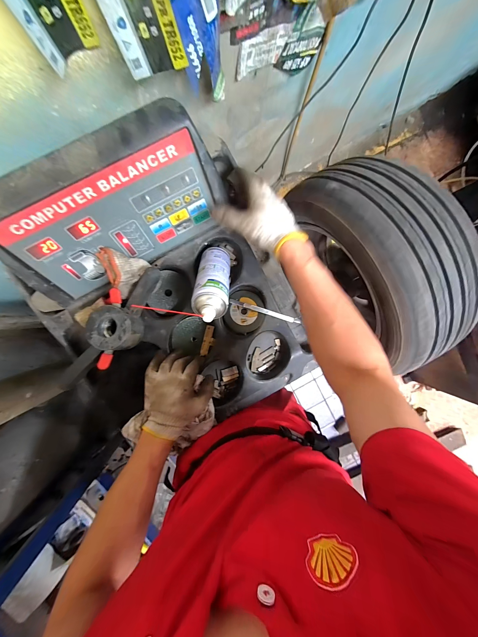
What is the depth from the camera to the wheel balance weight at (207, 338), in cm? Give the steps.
Edges: (212, 325), (204, 356)
Physical size parallel to the image plane ≈ 7.6 cm
Apparent size = √((212 - 204)² + (356 - 325)²) = 32 px
Focal length ≈ 230 px
Distance = focal length · physical size / apparent size = 230 · 7.6 / 32 = 54.6 cm
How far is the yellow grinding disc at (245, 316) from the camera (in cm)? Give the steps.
Edges: (243, 289), (244, 335)
Physical size parallel to the image plane ≈ 10.7 cm
Apparent size = √((244 - 243)² + (335 - 289)²) = 46 px
Distance = focal length · physical size / apparent size = 230 · 10.7 / 46 = 53.5 cm
